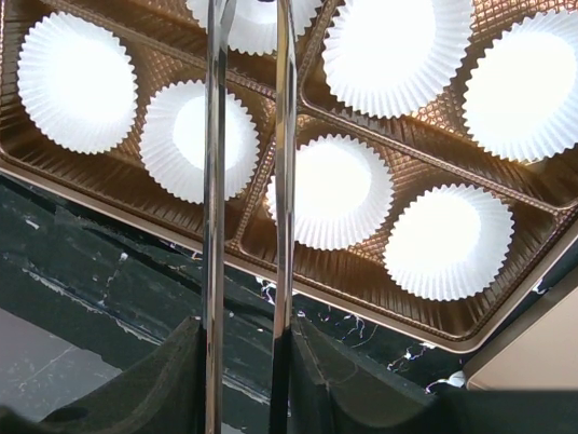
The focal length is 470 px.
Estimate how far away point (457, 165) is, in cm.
24.9
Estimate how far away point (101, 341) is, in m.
0.417
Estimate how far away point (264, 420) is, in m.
0.431
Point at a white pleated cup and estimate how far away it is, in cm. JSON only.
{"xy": [77, 81], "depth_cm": 26.6}
